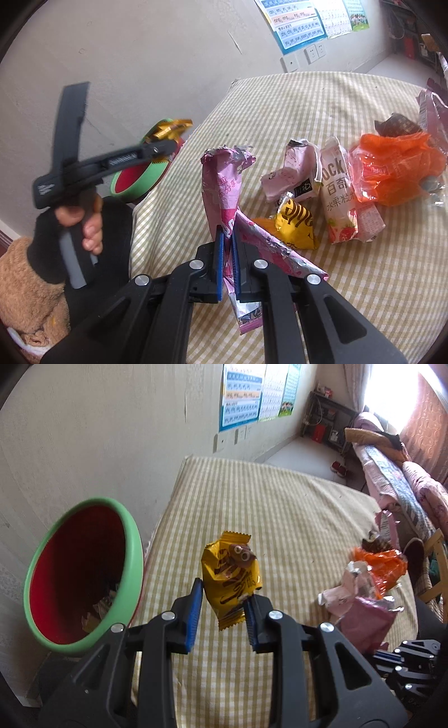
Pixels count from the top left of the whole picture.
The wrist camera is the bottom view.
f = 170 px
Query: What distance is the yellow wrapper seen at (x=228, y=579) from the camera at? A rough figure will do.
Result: 11cm
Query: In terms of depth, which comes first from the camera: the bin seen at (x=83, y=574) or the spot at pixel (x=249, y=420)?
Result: The bin seen at (x=83, y=574)
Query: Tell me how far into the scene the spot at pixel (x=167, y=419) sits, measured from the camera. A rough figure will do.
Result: 40cm
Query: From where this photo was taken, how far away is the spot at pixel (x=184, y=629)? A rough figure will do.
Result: 7cm
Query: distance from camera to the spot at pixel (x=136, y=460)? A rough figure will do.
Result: 40cm
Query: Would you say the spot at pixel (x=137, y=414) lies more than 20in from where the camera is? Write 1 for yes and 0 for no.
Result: 0
